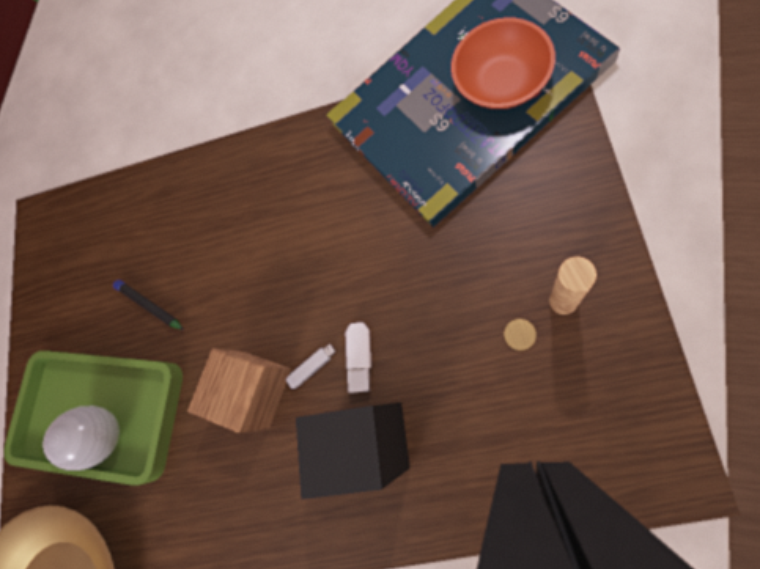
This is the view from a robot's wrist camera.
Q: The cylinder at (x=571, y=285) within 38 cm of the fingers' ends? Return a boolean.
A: True
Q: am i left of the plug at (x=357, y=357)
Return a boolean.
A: False
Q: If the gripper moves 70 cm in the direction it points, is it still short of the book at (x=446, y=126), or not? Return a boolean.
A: False
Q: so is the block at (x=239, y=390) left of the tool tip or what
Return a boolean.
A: True
